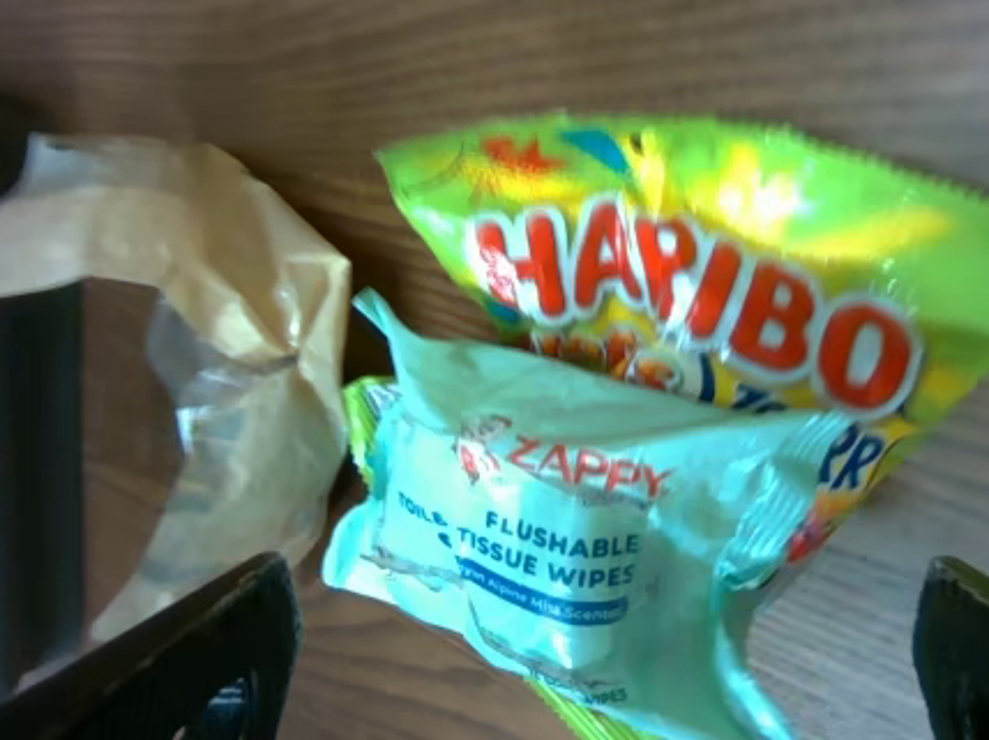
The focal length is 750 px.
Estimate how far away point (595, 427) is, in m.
0.15
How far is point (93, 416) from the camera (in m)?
0.40
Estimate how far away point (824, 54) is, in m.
0.17
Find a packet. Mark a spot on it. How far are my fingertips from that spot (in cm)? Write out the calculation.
Where the fingertips would meet: pixel (600, 596), depth ≈ 9.5 cm
Packet: pixel (575, 522), depth ≈ 13.8 cm
Ahead = object depth - fingertip depth = 13.8 - 9.5 = 4.3 cm
Right of the fingertips ≈ -0.5 cm
Down from the fingertips ≈ 0.2 cm
Distance = √(ahead² + right² + down²) = √(4.3² + (-0.5)² + 0.2²) = 4.3 cm
